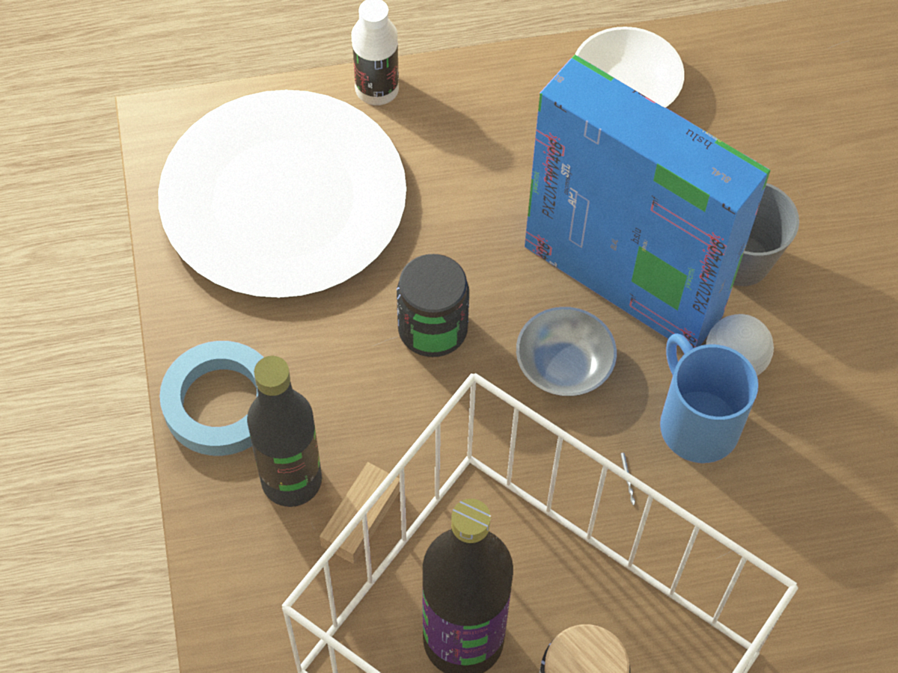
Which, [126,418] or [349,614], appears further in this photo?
[126,418]

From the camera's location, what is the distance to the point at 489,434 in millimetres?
1618

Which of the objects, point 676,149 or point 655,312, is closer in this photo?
point 676,149

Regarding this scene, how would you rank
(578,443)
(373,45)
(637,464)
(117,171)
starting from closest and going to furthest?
(578,443)
(637,464)
(373,45)
(117,171)

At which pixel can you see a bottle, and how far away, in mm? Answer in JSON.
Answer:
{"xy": [283, 437], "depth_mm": 1449}

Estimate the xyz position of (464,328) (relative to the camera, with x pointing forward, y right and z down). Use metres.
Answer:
(1.637, 0.015, -0.008)

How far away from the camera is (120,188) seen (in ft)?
9.003

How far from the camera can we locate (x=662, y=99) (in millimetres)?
1800

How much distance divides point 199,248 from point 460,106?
0.337 m

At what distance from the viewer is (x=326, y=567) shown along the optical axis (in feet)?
4.506

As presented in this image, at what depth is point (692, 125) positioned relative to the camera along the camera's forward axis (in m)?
1.469

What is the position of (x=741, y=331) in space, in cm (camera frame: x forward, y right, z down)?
(160.1, 28.7, -0.5)

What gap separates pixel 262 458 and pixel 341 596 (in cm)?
15.8

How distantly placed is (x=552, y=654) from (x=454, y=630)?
85 mm

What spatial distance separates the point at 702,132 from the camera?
146.5 centimetres

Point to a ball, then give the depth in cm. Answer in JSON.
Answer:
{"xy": [744, 339], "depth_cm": 159.8}

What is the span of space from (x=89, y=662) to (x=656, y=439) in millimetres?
1100

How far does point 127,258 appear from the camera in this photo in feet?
8.791

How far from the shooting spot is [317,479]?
156.7cm
